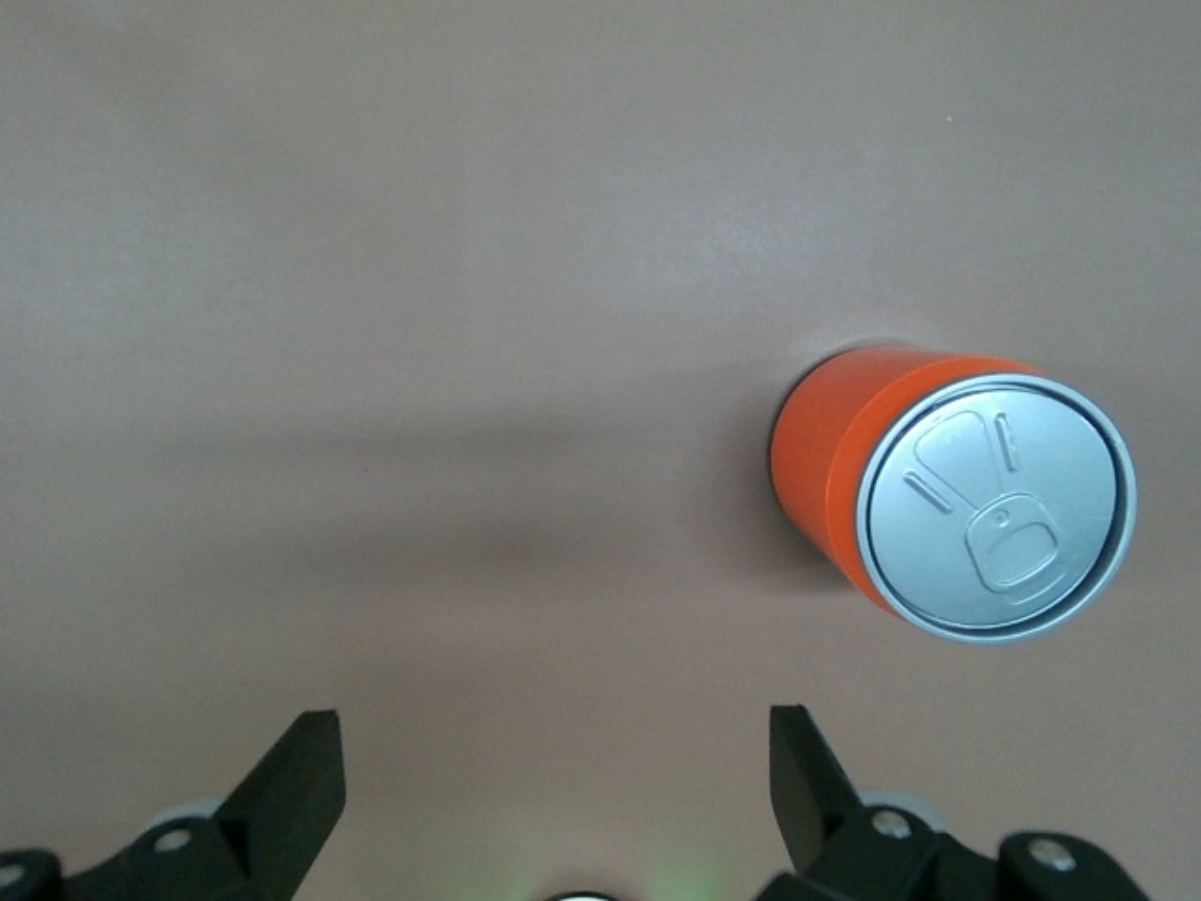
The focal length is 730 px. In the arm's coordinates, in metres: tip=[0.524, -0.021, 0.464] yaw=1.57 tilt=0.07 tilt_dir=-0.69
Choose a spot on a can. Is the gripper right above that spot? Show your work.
Can: pixel (957, 503)
Spot straight below the gripper: (610, 430)
Error right in the picture ≈ 0.210 m
Error up in the picture ≈ -0.018 m
Picture right, in the arm's axes = (cos(yaw), sin(yaw)) = (cos(1.57), sin(1.57)) = (0.001, 1.000)
Picture up, in the arm's axes = (-sin(yaw), cos(yaw)) = (-1.000, 0.001)
Move = error right × picture right + error up × picture up = 0.210 × (0.001, 1.000) + (-0.018) × (-1.000, 0.001) = (0.018, 0.210) m
Target = tip + move = (0.524, -0.021) + (0.018, 0.210) = (0.542, 0.189) m
Distance to move = √(0.018² + 0.210²) = 0.211 m
Lined up (within 0.02 m)? 0.211 ≥ 0.02, so no
